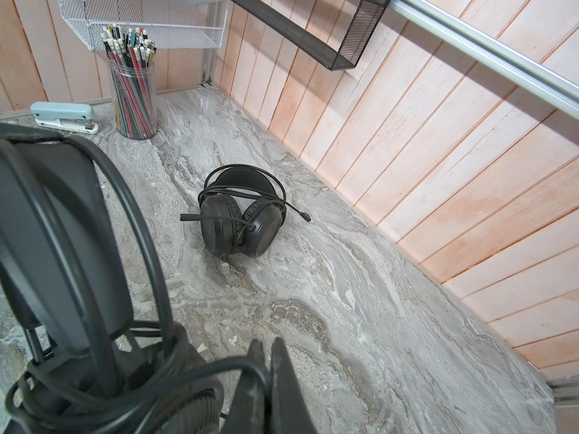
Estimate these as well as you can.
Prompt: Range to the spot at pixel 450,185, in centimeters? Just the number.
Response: 56.4

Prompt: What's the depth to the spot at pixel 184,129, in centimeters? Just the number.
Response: 59.6

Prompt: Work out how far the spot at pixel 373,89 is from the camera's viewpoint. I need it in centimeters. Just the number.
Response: 57.0

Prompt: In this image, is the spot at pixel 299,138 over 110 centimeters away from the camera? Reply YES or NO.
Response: NO.

